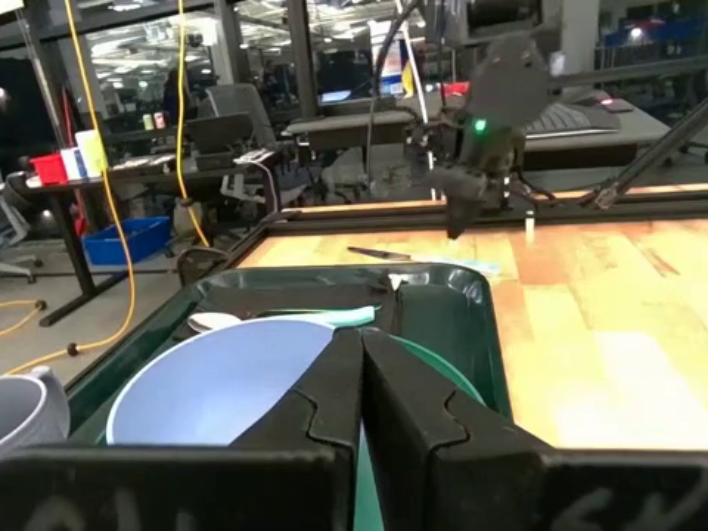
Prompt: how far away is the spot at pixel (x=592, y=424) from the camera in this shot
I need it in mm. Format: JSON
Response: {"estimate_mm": 342}

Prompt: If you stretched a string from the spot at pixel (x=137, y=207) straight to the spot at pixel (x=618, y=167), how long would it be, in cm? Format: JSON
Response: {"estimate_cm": 332.7}

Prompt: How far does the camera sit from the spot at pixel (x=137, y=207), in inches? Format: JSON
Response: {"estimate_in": 139.1}

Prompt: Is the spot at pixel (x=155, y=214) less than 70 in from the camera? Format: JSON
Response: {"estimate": false}

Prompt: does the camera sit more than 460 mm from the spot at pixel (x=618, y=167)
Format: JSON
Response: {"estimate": true}

